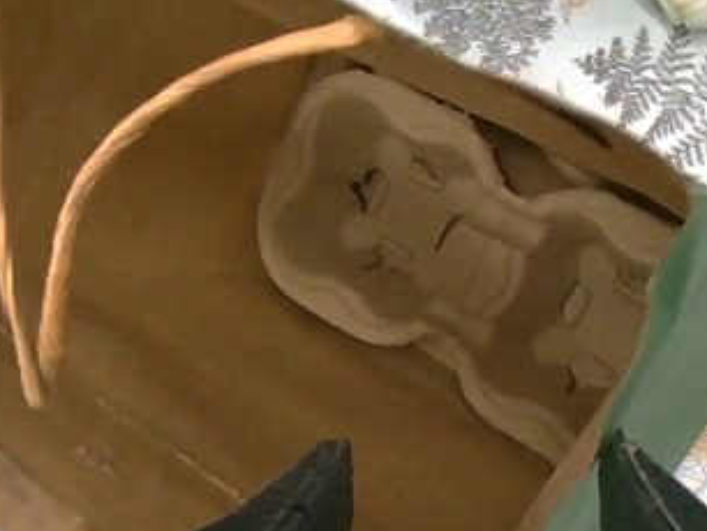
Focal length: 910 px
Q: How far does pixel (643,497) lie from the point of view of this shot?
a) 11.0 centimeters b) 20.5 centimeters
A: a)
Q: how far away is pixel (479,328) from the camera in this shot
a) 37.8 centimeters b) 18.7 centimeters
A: a)
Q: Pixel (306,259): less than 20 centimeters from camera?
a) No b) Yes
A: a)
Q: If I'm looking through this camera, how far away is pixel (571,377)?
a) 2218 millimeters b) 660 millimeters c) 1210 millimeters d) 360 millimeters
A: d)
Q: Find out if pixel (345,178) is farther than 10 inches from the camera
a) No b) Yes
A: b)
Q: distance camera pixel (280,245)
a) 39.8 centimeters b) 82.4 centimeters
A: a)
